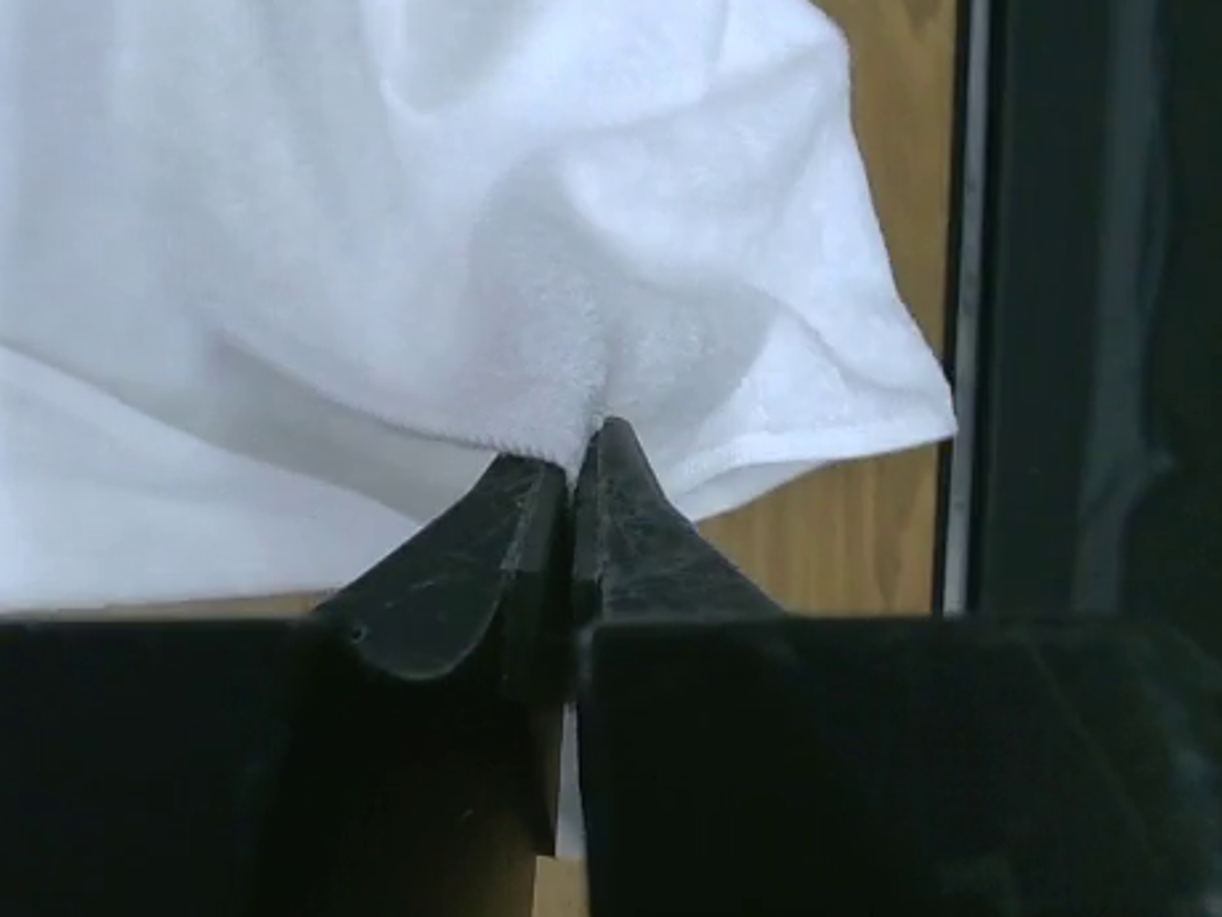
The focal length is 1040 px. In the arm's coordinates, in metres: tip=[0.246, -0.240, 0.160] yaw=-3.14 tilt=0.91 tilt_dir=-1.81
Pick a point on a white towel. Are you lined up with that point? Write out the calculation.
White towel: pixel (304, 102)
Where the gripper would land if it went straight down: (447, 371)
Error right in the image ~ -0.037 m
Error up in the image ~ 0.069 m
Image right, in the arm's axes = (cos(yaw), sin(yaw)) = (cos(-3.14), sin(-3.14)) = (-1.000, -0.002)
Image up, in the arm's axes = (-sin(yaw), cos(yaw)) = (0.002, -1.000)
Move = error right * image right + error up * image up = -0.037 * (-1.000, -0.002) + 0.069 * (0.002, -1.000) = (0.037, -0.069) m
Target = tip + move = (0.246, -0.240) + (0.037, -0.069) = (0.283, -0.309) m
Distance to move = sqrt(0.037**2 + (-0.069)**2) = 0.078 m
Lined up (within 0.02 m)? 0.078 >= 0.02, so no
